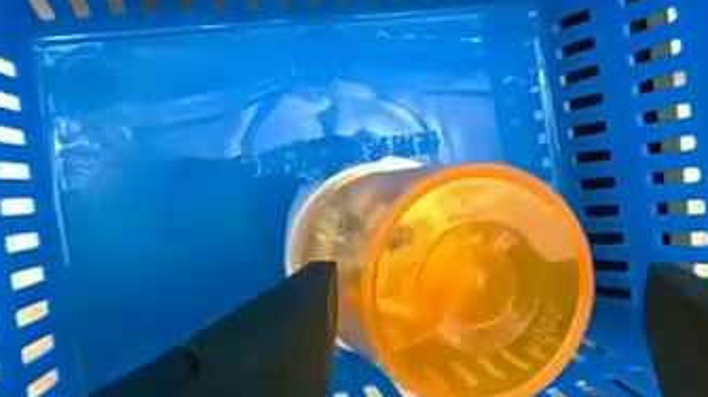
The end effector points straight at the bin seen at [288, 106] after shifting 1.7 inches left and 0.5 inches up.
From the viewpoint of this photo, the bin seen at [288, 106] is 6.5 inches away.
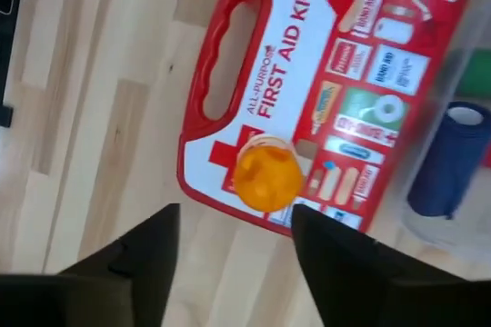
From the viewpoint of this photo, the dark blue cylinder seen at [449, 158] is 8.5 inches away.
